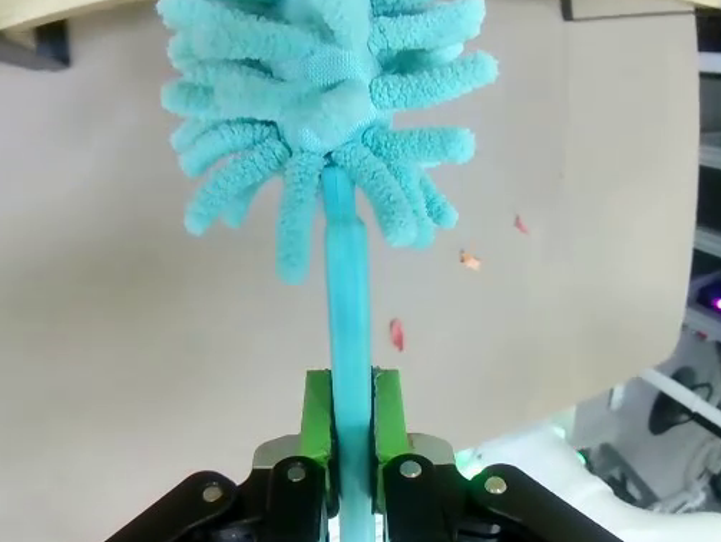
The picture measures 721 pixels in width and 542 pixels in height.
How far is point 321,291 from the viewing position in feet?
1.277

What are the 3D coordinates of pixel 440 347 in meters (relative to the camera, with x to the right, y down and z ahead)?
(0.070, 0.067, 0.445)

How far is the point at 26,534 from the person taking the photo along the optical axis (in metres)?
0.361

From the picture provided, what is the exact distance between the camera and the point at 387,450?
11.9 cm

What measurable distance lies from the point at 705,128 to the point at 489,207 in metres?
1.854

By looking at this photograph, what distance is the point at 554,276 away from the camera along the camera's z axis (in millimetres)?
467

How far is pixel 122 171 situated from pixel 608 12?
43.1 centimetres

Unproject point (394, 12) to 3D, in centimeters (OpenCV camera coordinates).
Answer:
(0.8, -6.0, 11.1)

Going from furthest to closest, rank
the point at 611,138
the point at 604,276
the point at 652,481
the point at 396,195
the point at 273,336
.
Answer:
1. the point at 652,481
2. the point at 604,276
3. the point at 611,138
4. the point at 273,336
5. the point at 396,195

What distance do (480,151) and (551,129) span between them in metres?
0.075

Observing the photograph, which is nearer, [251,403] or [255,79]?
[255,79]

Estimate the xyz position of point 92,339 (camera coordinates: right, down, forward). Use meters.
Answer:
(-0.192, 0.049, 0.338)

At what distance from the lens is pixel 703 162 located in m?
1.288

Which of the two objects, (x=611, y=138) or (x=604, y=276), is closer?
(x=611, y=138)

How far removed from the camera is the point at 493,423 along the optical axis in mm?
500

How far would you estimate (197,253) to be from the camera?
0.347 m

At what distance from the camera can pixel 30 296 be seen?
312 mm

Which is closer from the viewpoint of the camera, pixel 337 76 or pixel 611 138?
pixel 337 76

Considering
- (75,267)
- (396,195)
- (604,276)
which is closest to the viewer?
(396,195)

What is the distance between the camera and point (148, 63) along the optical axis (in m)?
0.296

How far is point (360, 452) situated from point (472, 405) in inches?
14.90

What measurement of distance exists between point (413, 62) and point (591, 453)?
2257 millimetres

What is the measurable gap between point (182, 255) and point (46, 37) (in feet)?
0.579
